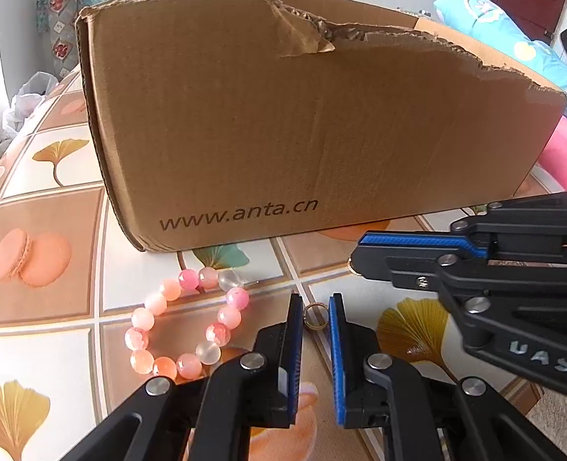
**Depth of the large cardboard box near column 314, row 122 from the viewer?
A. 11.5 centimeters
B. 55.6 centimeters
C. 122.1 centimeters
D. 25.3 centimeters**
A

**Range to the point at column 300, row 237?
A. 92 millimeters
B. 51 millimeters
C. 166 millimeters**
C

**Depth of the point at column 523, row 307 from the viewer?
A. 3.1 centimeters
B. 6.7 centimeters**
B

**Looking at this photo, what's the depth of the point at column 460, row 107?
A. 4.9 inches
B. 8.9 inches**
A

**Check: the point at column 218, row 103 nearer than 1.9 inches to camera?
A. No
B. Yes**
A

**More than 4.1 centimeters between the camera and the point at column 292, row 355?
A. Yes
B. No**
A

